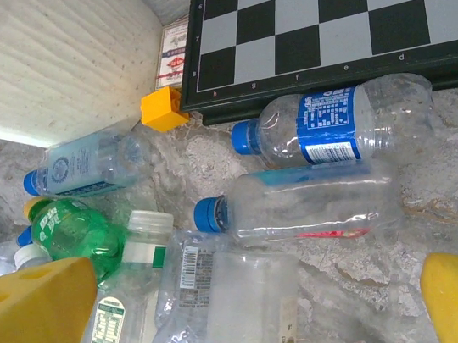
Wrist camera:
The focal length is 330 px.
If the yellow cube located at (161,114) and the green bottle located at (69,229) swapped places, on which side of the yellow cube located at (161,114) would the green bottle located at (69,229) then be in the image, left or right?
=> right
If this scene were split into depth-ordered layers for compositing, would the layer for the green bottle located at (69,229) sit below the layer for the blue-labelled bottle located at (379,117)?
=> yes
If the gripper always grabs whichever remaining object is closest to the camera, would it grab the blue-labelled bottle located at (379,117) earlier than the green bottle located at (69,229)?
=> yes
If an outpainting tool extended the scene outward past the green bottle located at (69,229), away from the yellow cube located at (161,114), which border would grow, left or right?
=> left
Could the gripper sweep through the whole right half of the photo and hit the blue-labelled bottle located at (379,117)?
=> yes
